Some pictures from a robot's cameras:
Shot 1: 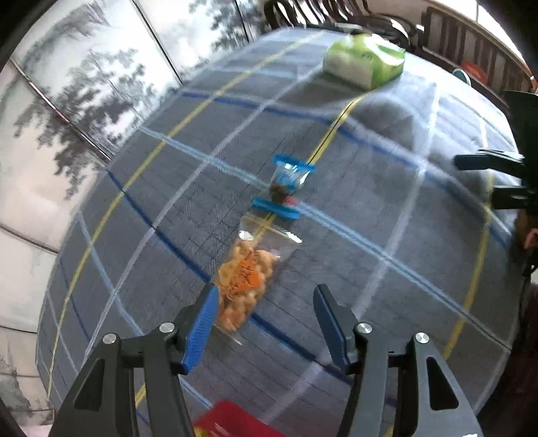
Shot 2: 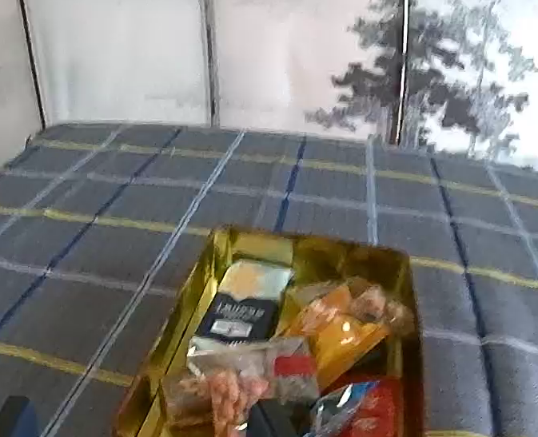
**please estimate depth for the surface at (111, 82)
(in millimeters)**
around 1259 millimeters

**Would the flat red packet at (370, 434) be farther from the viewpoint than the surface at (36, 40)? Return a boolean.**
false

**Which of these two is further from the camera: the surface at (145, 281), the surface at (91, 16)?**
the surface at (91, 16)

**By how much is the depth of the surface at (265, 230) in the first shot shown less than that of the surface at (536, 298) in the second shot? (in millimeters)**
272 millimeters

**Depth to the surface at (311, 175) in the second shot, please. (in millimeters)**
around 670 millimeters

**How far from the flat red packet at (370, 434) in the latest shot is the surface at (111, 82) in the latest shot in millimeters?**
around 1198 millimeters

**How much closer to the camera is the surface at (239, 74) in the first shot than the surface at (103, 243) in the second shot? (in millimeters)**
192 millimeters

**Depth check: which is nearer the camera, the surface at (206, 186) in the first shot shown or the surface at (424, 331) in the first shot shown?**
the surface at (424, 331) in the first shot shown

